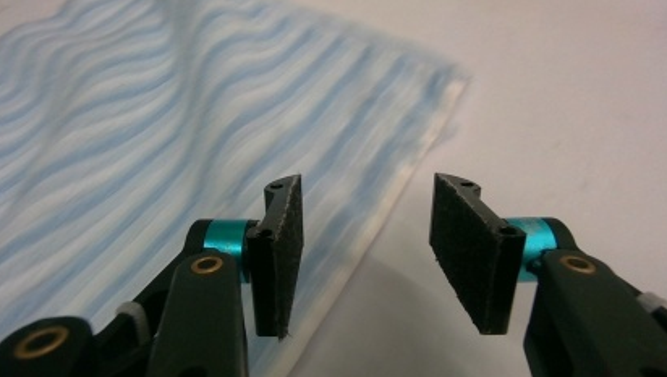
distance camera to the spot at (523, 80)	15 cm
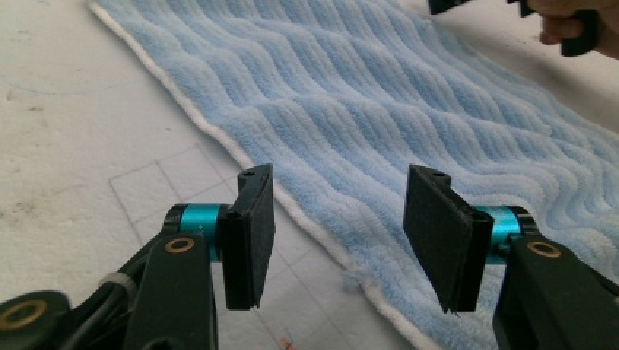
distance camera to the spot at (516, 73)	28 cm
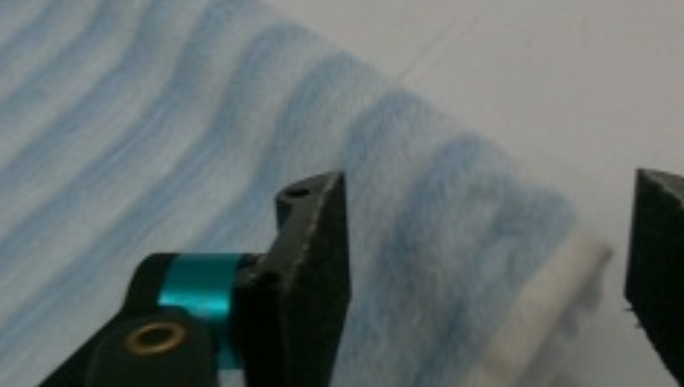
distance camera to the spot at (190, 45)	17 cm
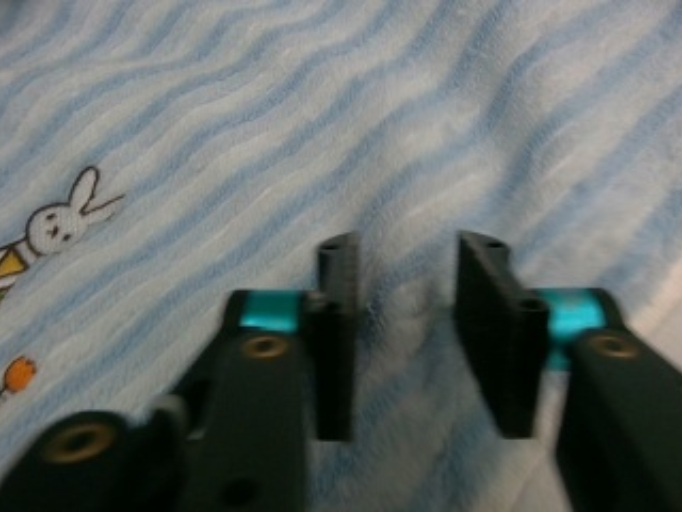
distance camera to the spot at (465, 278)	9 cm
